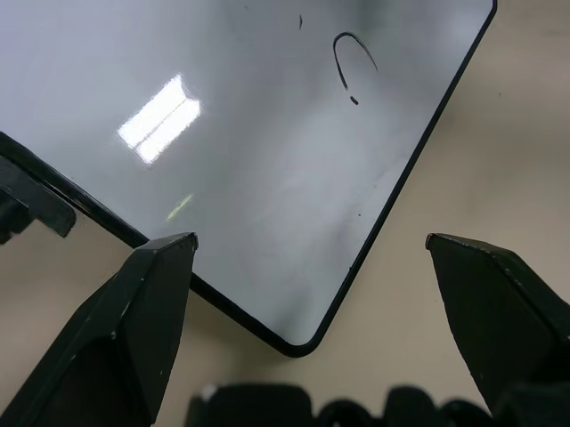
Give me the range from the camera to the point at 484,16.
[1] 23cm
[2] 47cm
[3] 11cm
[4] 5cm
1
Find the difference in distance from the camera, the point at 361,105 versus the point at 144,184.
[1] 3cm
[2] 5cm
2
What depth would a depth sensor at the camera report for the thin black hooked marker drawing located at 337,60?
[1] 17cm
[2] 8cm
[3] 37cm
1
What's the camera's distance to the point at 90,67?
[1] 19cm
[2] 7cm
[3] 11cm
3
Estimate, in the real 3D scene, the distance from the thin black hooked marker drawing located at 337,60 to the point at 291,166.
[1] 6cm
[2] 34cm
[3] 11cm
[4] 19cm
1
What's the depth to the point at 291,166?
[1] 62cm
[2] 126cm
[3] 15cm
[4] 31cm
3
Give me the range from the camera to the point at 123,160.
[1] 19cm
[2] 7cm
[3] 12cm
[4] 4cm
3
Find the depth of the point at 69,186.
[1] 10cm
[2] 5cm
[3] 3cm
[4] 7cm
1
